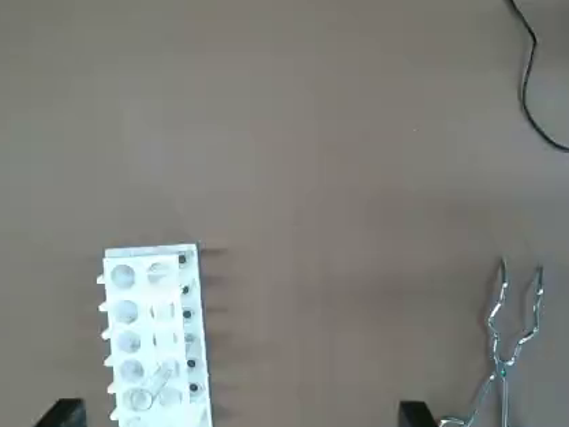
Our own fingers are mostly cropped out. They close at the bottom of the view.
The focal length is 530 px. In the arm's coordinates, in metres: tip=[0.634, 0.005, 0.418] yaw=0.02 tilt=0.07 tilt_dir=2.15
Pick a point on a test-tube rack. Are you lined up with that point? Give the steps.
Test-tube rack: pixel (156, 358)
Going straight down, the gripper lands at: (286, 255)
Gap right in the picture ≈ -0.119 m
Gap up in the picture ≈ -0.087 m
Picture right, in the arm's axes = (cos(yaw), sin(yaw)) = (cos(0.02), sin(0.02)) = (1.000, 0.020)
Picture up, in the arm's axes = (-sin(yaw), cos(yaw)) = (-0.020, 1.000)
Move = gap right · picture right + gap up · picture up = -0.119 · (1.000, 0.020) + (-0.087) · (-0.020, 1.000) = (-0.117, -0.089) m
Goal = tip + move = (0.634, 0.005) + (-0.117, -0.089) = (0.517, -0.084) m
Length of the move = √((-0.117)² + (-0.089)²) = 0.147 m
Lined up (within 0.02 m)? 0.147 ≥ 0.02, so no
